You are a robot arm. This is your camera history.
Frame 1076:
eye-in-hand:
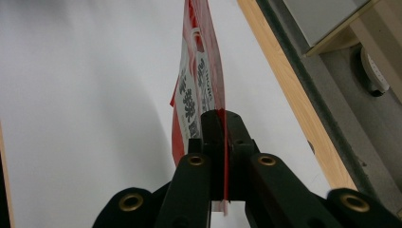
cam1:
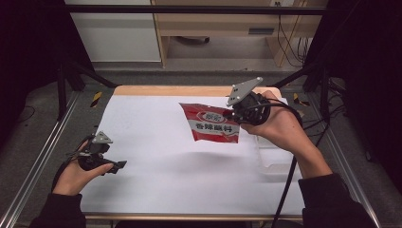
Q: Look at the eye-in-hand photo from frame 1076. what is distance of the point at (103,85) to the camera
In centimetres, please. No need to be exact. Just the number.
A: 34
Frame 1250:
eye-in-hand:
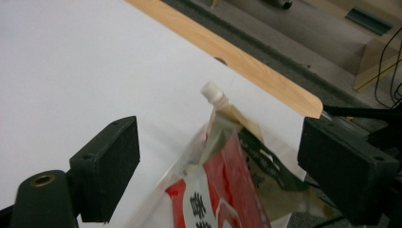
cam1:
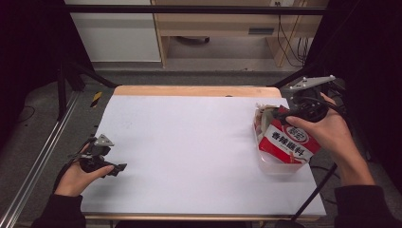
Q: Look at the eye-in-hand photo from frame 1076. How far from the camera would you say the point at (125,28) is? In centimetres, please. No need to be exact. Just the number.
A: 39
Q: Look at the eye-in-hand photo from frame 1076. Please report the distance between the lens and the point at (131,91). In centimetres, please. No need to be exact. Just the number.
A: 35
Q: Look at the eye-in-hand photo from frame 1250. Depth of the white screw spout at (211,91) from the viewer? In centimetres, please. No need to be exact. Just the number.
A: 21
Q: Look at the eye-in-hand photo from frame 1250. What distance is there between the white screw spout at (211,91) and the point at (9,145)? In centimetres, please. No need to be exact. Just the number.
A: 31
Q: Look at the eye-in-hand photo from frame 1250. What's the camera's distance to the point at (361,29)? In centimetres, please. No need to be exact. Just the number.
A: 113
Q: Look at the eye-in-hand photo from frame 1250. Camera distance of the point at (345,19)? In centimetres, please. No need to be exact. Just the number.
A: 114
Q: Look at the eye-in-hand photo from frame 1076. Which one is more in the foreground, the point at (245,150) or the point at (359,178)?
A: point at (245,150)
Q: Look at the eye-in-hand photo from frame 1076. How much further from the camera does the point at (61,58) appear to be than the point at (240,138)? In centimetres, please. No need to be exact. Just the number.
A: 25
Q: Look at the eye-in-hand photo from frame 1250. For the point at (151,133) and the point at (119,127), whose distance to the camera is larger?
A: point at (151,133)
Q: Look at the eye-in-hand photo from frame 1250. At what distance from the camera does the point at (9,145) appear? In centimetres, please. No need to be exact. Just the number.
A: 29
